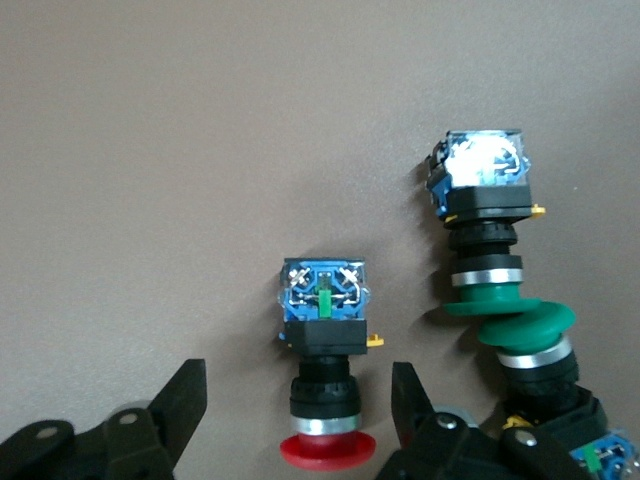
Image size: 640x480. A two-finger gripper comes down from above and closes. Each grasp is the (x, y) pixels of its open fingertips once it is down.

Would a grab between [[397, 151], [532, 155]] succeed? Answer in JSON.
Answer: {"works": true}

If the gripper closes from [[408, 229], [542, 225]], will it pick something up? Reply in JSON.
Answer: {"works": true}

